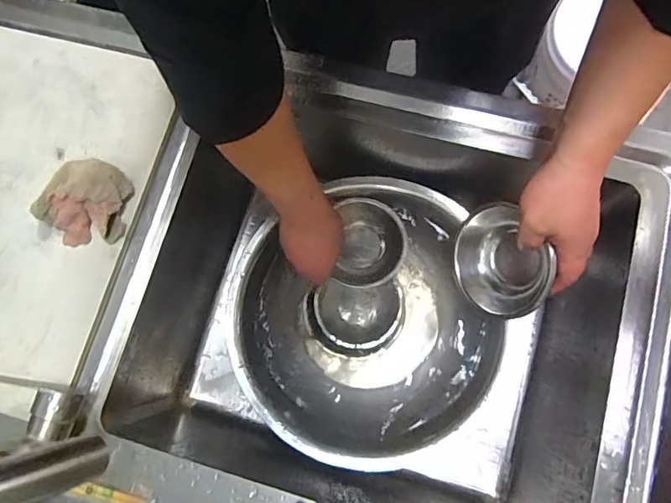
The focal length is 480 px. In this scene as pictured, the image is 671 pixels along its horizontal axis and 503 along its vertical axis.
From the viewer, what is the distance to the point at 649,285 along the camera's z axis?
0.501 meters

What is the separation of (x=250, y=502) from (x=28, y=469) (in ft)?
1.017

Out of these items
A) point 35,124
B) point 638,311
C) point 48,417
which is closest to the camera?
point 48,417

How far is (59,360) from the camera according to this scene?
510 millimetres

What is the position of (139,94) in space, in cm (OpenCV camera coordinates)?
(-22.7, -18.2, 55.3)

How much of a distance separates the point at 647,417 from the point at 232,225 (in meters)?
0.588

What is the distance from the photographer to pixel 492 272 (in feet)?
1.897

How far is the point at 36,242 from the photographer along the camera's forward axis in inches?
21.16

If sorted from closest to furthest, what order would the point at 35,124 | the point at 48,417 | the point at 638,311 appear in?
the point at 48,417 < the point at 638,311 < the point at 35,124

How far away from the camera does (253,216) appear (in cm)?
78.0

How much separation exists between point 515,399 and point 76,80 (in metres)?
0.724

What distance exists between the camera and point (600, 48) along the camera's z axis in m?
0.414

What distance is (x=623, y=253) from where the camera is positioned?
522mm

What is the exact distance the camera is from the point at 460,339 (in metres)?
0.656

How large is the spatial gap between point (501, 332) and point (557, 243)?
21.2 cm

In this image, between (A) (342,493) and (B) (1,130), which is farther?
(B) (1,130)

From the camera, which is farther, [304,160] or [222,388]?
[222,388]

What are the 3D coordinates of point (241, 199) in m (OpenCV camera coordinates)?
(-0.150, -0.083, 0.760)

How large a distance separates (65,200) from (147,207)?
8.2 cm

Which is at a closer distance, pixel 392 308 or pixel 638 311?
pixel 638 311

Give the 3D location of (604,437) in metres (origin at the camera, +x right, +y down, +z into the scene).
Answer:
(0.267, 0.185, 0.474)

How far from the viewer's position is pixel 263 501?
1.554ft

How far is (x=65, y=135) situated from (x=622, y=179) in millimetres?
637
